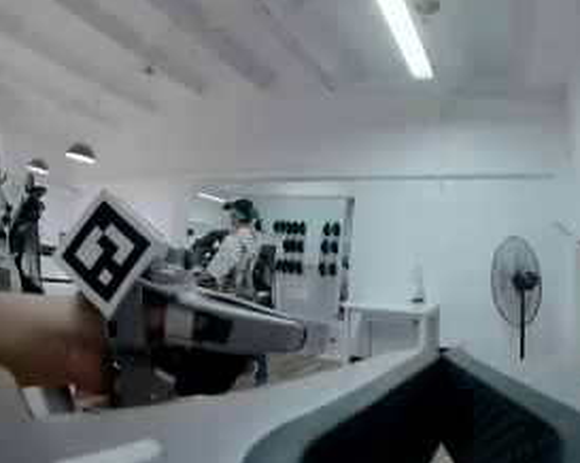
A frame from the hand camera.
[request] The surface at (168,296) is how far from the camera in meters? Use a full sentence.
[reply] The range from the camera to the surface at (168,296) is 0.25 m.
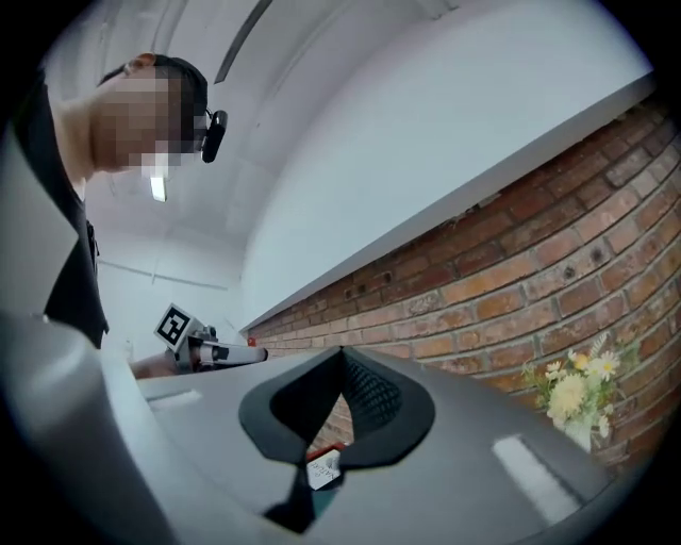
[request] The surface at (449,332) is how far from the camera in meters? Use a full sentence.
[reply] The range from the camera to the surface at (449,332) is 0.35 m.
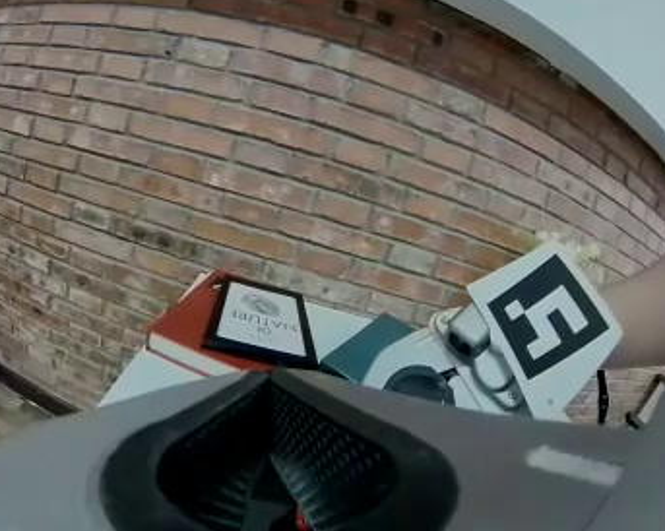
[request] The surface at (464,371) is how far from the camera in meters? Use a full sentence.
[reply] The range from the camera to the surface at (464,371) is 0.20 m.
